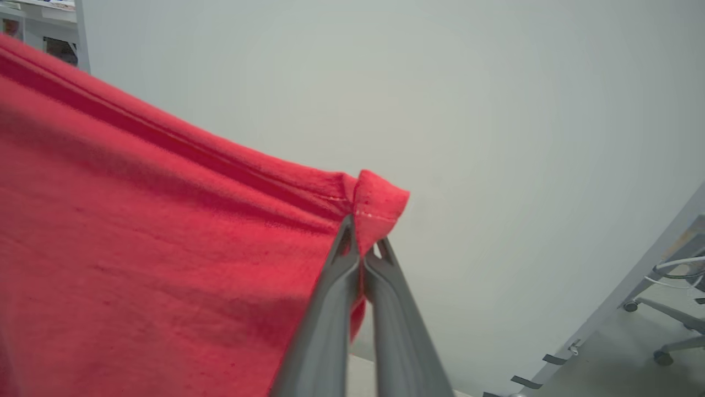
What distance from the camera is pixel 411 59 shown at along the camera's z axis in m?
0.385

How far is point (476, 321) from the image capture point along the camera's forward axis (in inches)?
20.18

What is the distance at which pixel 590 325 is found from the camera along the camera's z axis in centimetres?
45.5

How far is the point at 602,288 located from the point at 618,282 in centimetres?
2.4

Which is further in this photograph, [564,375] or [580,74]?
[564,375]

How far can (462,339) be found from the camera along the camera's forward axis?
538 millimetres

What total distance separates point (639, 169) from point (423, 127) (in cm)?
29.5

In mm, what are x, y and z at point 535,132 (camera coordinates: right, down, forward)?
(258, -90, 372)

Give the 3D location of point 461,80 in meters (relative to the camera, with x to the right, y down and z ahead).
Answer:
(0.156, -0.163, 0.377)

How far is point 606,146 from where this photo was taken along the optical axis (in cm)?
35.2

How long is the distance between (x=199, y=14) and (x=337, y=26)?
25.6 centimetres

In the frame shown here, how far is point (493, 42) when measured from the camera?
34.9 centimetres

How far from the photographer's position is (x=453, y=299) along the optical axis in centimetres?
50.8

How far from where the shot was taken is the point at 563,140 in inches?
14.38

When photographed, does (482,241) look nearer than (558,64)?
No

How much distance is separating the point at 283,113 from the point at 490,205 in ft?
1.240

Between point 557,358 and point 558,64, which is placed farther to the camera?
point 557,358

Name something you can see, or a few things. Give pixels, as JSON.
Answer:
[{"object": "garment", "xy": [137, 248]}]
